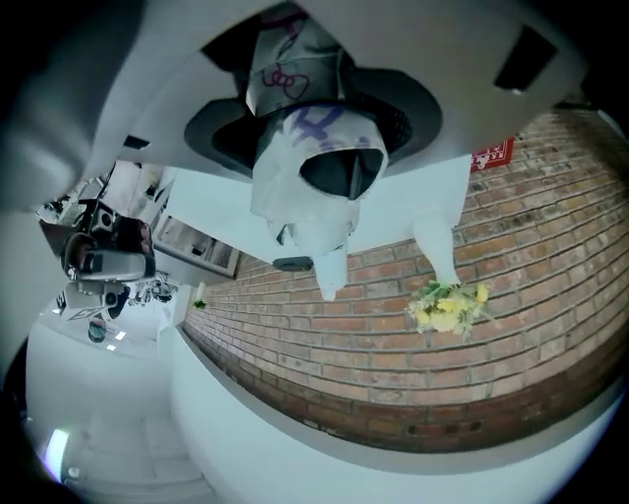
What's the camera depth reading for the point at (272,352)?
61.6 centimeters.
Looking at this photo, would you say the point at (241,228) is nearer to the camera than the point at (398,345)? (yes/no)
No.
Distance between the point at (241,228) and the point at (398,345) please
60.9 centimeters.
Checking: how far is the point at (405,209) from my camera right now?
34.3 centimeters.
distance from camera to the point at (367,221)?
40.4 centimeters.
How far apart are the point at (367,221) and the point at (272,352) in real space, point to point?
69.8 centimeters.
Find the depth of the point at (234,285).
107.4 centimeters.
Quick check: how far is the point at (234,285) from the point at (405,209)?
119.5 centimeters.
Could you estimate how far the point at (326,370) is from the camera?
45.0 centimeters.
